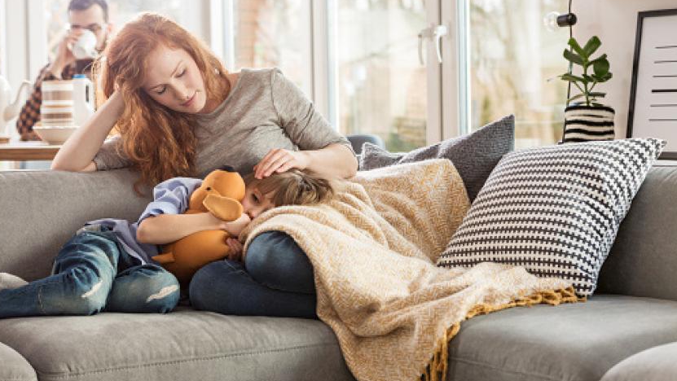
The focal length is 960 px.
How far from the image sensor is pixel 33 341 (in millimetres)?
1751

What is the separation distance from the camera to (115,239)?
2274mm

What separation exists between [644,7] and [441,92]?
3.60 ft

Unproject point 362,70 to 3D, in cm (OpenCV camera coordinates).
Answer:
(12, -60, 481)

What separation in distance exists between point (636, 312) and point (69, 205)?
1.41 metres

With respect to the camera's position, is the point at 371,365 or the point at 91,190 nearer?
the point at 371,365

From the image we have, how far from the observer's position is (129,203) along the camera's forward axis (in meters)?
2.56

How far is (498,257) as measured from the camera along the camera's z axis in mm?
2201

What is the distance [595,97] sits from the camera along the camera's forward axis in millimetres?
3173

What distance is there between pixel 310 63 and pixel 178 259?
121 inches

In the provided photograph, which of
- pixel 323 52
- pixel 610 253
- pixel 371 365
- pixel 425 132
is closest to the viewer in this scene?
pixel 371 365

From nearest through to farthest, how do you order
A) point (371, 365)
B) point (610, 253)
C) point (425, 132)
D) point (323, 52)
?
1. point (371, 365)
2. point (610, 253)
3. point (425, 132)
4. point (323, 52)

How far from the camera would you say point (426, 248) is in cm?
240

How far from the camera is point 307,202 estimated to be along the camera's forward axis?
2.33 meters

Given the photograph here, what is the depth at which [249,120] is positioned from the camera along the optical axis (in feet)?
8.51

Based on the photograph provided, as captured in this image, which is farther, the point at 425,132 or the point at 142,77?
the point at 425,132

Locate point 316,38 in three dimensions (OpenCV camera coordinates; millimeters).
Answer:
(-119, -820, 5164)

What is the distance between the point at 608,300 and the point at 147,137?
126cm

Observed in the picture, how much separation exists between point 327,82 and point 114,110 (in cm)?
262

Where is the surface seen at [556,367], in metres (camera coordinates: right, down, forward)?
(0.37, 0.30, 1.61)

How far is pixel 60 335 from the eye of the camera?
69.3 inches

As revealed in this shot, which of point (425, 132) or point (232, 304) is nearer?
point (232, 304)

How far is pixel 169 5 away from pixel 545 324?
462cm
